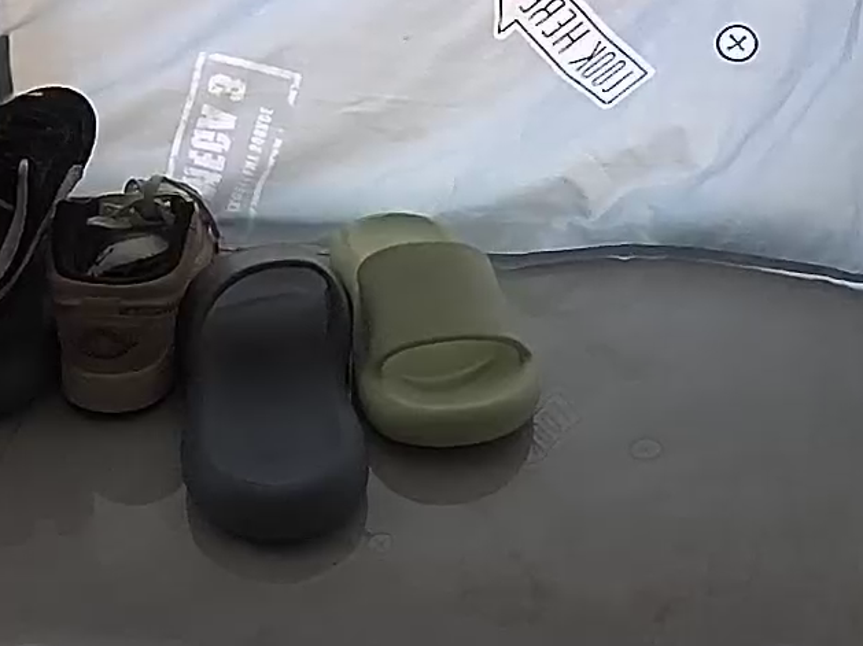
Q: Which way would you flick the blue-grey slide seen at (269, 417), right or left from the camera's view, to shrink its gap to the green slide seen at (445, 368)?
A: right
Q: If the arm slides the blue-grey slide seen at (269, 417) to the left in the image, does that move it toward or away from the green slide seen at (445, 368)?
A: away from
